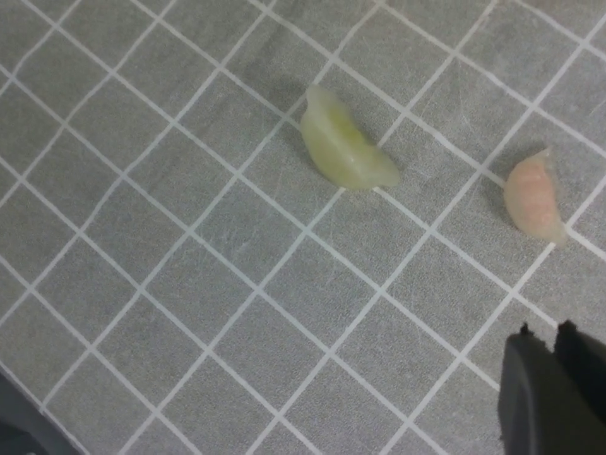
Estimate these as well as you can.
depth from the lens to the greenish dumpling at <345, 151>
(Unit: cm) around 27 cm
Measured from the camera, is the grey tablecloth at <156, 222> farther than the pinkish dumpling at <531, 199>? yes
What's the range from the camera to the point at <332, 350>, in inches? around 11 in
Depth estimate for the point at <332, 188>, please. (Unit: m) around 0.29 m
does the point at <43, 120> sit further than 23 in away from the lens no
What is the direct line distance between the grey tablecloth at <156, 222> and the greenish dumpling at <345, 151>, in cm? around 11 cm
